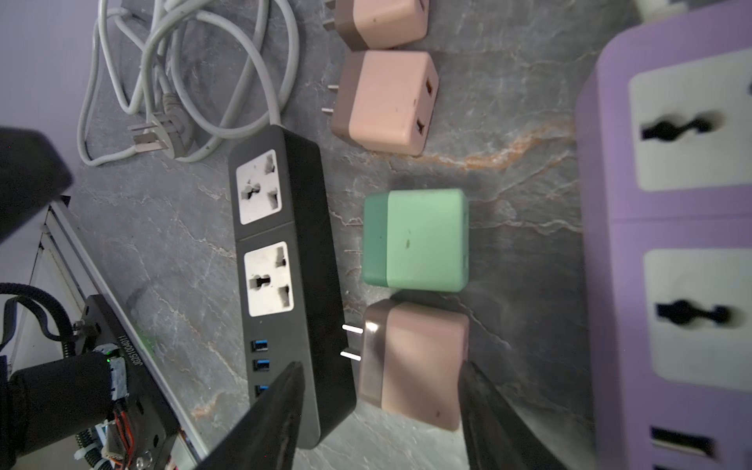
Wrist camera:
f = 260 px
> Does moving the plug a short way to the left in the image take it farther from the strip?
No
> A tight bounding box around the strip must grow to also include the plug. Which side edge has to be pushed outward, the left or right one?
Right
